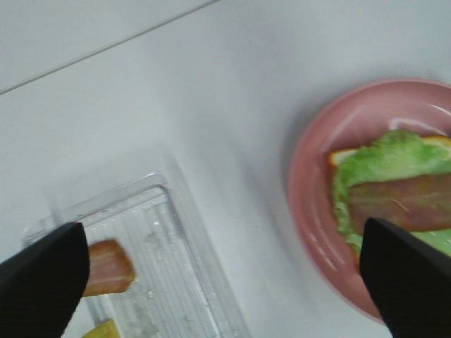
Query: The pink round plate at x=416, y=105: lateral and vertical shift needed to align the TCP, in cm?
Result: right by 17.6cm; up by 0.1cm
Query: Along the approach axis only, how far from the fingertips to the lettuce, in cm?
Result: 17.3cm
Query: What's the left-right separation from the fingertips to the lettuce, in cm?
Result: right by 15.1cm
